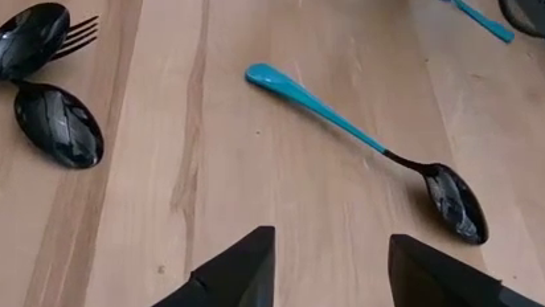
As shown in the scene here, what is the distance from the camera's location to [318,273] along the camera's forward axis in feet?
0.777

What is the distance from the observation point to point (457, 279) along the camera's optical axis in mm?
72

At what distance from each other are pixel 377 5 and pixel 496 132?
0.155 metres

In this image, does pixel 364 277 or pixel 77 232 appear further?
pixel 364 277

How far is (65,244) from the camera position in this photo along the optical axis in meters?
0.211

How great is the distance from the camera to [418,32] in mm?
388

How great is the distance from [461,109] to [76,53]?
28.8 centimetres

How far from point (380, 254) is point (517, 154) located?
0.552 ft

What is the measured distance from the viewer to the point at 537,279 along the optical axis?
274 millimetres

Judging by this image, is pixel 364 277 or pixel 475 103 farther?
pixel 475 103

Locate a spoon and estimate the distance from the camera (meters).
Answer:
(454,200), 0.273 meters

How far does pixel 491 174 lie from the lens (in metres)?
0.316

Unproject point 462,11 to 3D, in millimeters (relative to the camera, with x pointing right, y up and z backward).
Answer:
(194, 145, -431)

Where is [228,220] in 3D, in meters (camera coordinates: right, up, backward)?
(-0.024, -0.037, -0.240)

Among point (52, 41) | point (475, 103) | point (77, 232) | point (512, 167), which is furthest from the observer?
point (475, 103)

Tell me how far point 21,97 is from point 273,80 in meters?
0.148

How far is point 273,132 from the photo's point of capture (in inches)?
11.07

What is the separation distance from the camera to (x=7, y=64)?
23.5 centimetres
